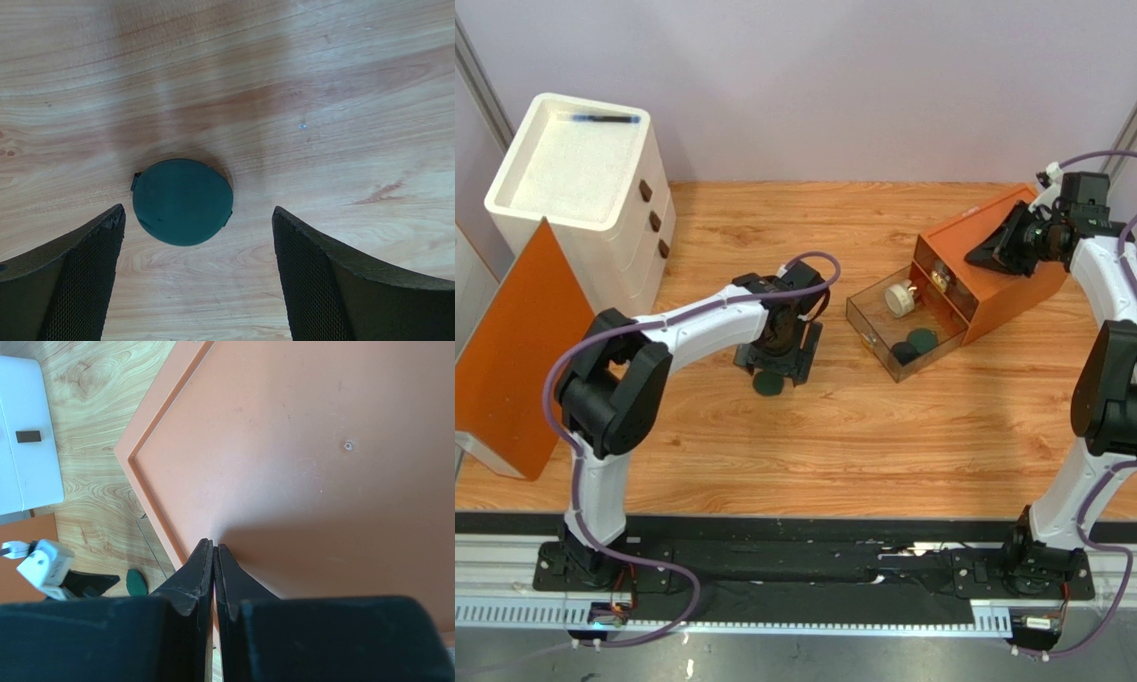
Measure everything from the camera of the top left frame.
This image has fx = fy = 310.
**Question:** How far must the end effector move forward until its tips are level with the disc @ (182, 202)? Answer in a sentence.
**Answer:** The disc @ (182, 202) lies ahead of the gripper tips, along the gripper axis, by 0.3 inches.

